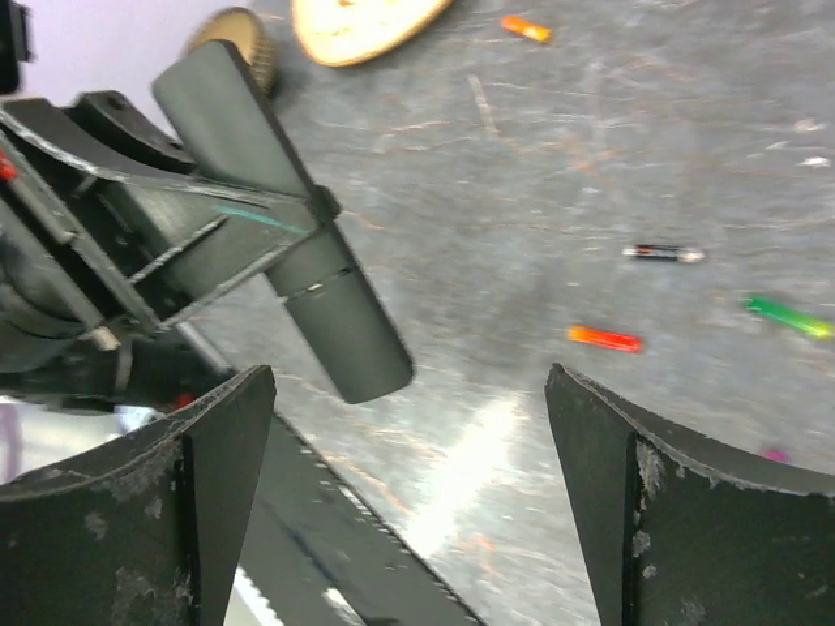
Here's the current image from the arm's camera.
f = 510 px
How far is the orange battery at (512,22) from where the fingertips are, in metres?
It's 0.375 metres.

